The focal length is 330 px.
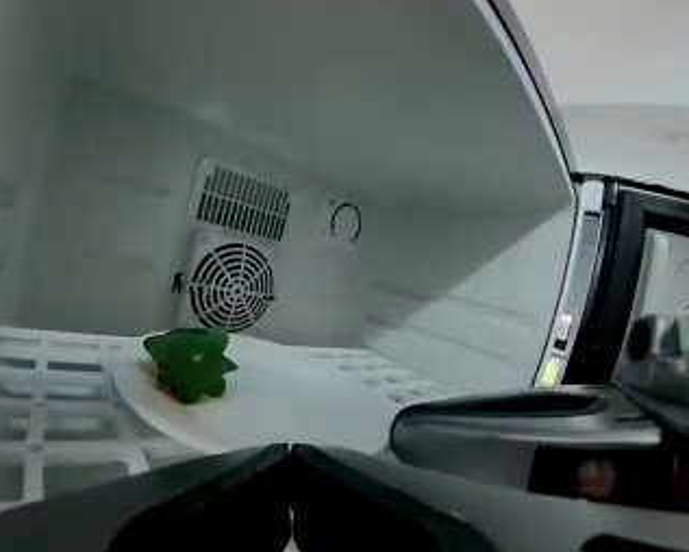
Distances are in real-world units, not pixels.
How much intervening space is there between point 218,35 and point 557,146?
210 millimetres

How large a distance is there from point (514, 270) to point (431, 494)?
0.263m

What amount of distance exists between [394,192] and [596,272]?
20.0 cm

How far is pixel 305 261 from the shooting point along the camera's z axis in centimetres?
33.0

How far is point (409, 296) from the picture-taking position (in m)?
0.354

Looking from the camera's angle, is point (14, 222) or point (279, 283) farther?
point (279, 283)

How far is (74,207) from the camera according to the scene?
0.177 m

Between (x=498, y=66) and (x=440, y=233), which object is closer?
(x=498, y=66)

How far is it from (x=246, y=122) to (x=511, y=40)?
0.183 meters

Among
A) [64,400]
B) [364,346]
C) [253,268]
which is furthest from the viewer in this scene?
[364,346]

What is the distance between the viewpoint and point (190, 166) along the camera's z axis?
0.232 metres

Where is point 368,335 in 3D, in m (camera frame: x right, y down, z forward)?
(0.029, 0.069, 0.380)

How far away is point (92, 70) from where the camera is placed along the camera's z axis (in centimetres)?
15.7

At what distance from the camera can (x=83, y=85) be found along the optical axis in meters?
0.163

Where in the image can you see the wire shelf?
(20,418)

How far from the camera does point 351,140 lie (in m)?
0.242

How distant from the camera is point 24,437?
72 millimetres

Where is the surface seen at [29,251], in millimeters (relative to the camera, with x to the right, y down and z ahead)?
(-206, -19, 158)
